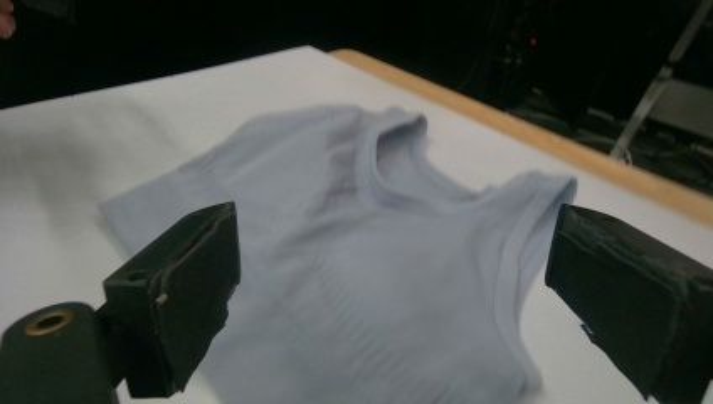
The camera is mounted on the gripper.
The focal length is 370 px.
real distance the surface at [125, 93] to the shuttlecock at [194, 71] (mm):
no shuttlecock visible
the garment at [362, 253] depth (from camera) (mm):
261
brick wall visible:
N
